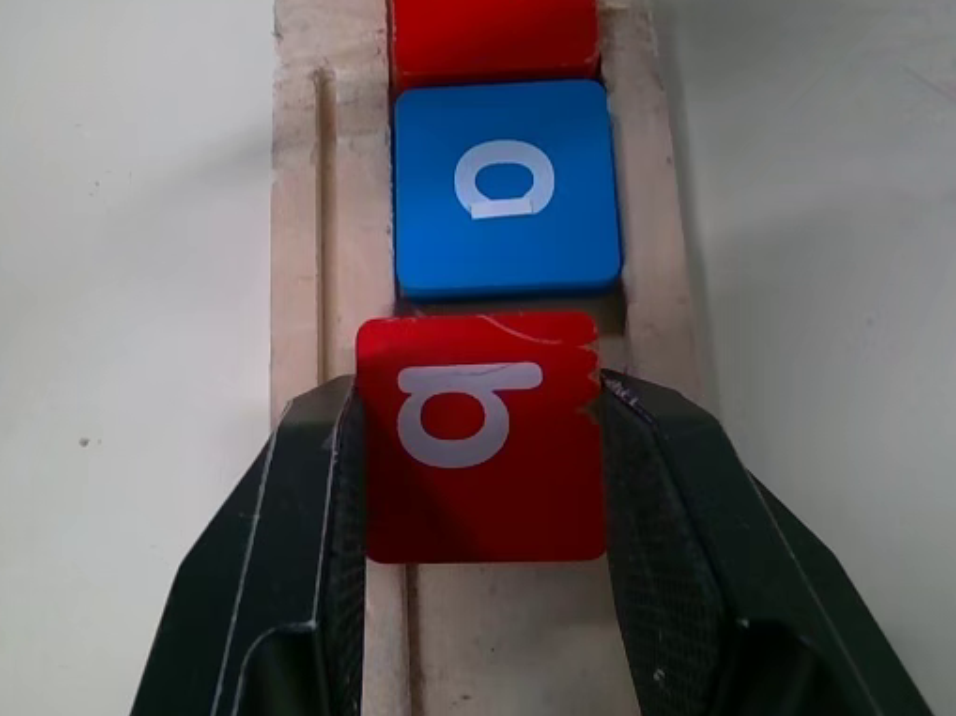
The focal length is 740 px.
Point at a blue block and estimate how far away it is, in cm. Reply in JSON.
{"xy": [504, 166], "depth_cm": 11.5}
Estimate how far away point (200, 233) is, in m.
0.141
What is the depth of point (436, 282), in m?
0.113
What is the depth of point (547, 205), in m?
0.113
